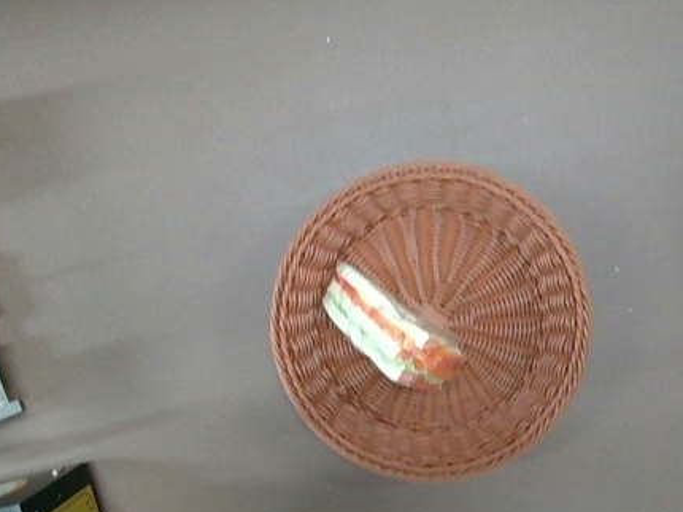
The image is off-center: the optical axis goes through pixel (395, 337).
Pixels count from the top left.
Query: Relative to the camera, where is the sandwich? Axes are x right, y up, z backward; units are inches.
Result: (-0.1, 0.4, -20.2)
